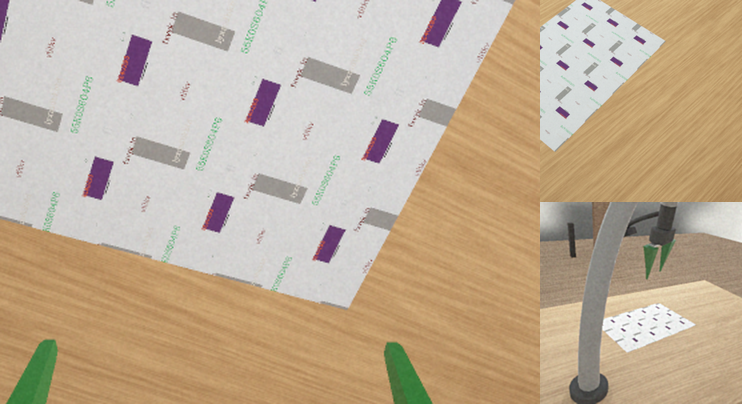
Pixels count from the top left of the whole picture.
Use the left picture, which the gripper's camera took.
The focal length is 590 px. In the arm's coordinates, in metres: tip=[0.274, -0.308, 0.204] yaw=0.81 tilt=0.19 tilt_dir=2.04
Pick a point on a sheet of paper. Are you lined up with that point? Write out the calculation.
Sheet of paper: at (155, 52)
Where the gripper would land: (201, 101)
Gap right in the picture ~ -0.023 m
Gap up in the picture ~ 0.027 m
Picture right, in the arm's axes = (cos(yaw), sin(yaw)) = (cos(0.81), sin(0.81)) = (0.689, 0.724)
Picture up, in the arm's axes = (-sin(yaw), cos(yaw)) = (-0.724, 0.689)
Move = gap right * picture right + gap up * picture up = -0.023 * (0.689, 0.724) + 0.027 * (-0.724, 0.689) = (-0.035, 0.002) m
Goal = tip + move = (0.274, -0.308) + (-0.035, 0.002) = (0.239, -0.306) m
Distance to move = sqrt((-0.035)**2 + 0.002**2) = 0.035 m
Lined up (within 0.02 m)? 0.035 >= 0.02, so no
